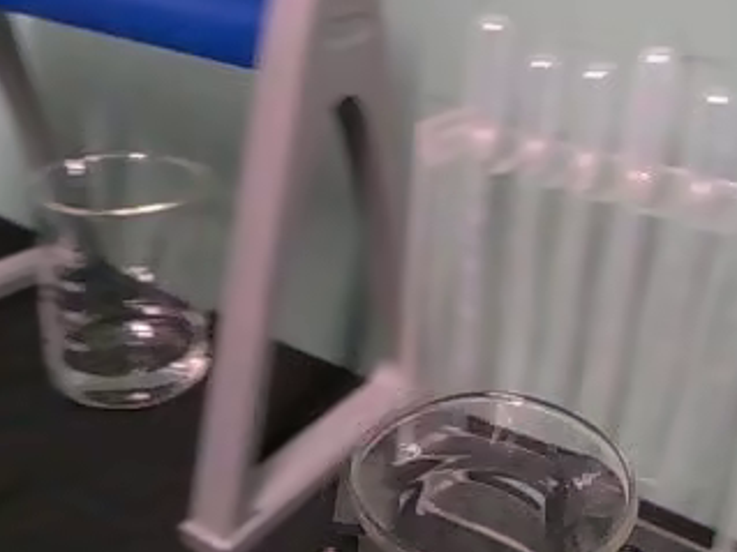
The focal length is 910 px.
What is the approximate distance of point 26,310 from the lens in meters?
0.58

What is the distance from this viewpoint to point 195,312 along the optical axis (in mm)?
501

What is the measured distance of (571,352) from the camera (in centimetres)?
44.2

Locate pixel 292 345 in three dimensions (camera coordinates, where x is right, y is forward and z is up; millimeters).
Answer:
(-46, 565, -41)

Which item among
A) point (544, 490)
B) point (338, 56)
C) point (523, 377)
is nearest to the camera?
point (544, 490)

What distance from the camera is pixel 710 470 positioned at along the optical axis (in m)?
0.42

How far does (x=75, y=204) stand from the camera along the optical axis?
50.6 centimetres

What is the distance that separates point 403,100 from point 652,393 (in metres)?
0.19

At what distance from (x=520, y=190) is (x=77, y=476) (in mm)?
250

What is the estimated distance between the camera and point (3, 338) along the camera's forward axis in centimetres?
55.4

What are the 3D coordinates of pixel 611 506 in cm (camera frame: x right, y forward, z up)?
(4.0, 15.1, -3.8)

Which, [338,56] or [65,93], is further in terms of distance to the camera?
[65,93]

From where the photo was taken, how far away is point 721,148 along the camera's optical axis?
1.032 ft

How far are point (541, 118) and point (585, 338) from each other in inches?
5.11

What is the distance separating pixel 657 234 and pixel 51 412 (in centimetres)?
32.0

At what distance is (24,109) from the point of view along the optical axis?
0.57 meters

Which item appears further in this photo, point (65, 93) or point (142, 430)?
point (65, 93)

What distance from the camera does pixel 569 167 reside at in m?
0.35

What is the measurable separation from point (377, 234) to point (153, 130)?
0.21 meters

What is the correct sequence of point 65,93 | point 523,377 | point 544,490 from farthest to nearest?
1. point 65,93
2. point 523,377
3. point 544,490

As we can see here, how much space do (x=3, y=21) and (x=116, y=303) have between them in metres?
0.19

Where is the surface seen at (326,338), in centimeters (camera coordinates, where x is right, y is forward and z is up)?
(-2.4, 54.6, -3.6)

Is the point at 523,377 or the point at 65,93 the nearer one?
the point at 523,377
